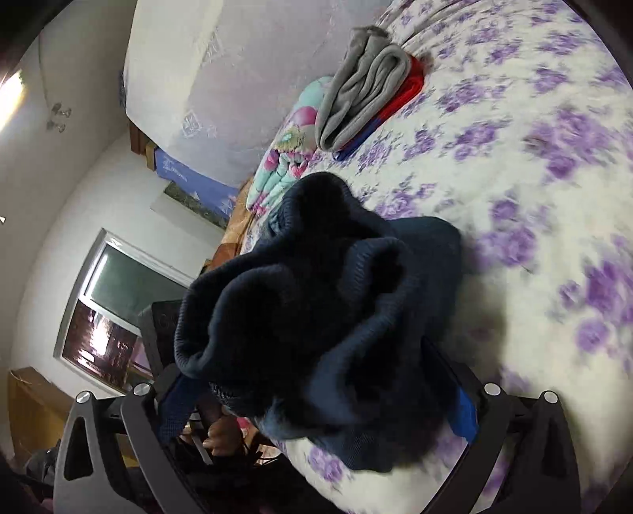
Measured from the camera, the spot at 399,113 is 25.6 cm away.
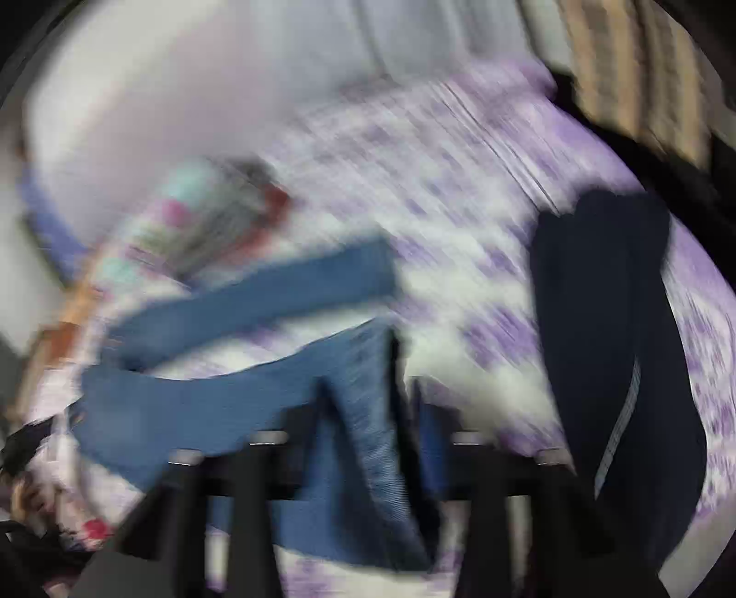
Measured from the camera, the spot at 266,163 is 65.7 cm away.
